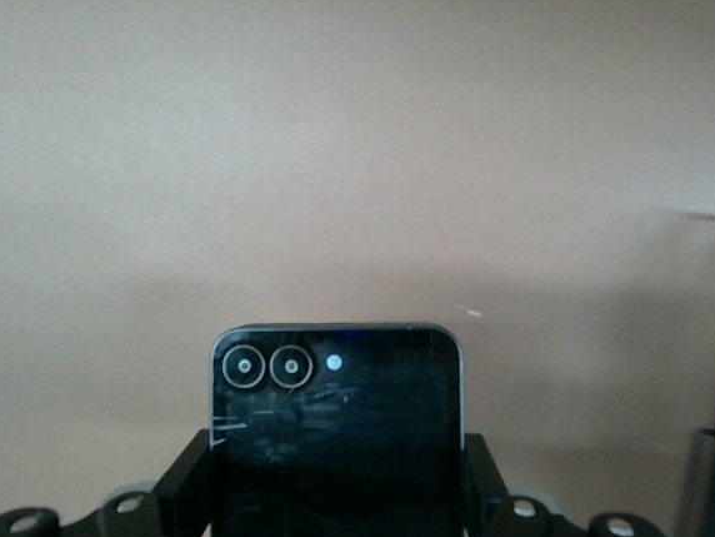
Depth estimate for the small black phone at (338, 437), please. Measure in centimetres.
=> 13.7 centimetres
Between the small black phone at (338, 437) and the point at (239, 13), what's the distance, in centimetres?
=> 24.3 centimetres
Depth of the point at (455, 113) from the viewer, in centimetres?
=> 27.4 centimetres
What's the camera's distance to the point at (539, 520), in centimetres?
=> 10.3 centimetres
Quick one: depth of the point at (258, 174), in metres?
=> 0.282 metres
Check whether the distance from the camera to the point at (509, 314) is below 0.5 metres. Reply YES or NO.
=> YES
